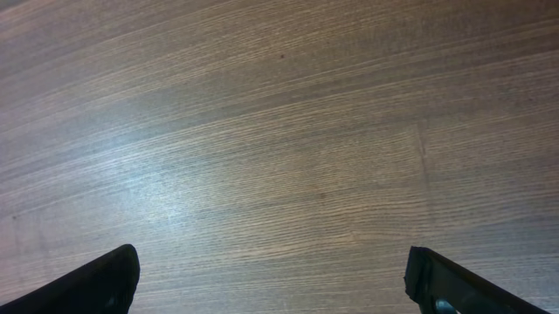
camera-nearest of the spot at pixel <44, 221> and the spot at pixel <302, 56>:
spot at pixel <302, 56>
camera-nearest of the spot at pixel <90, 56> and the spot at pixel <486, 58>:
spot at pixel <486, 58>
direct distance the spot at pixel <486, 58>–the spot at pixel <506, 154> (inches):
3.5
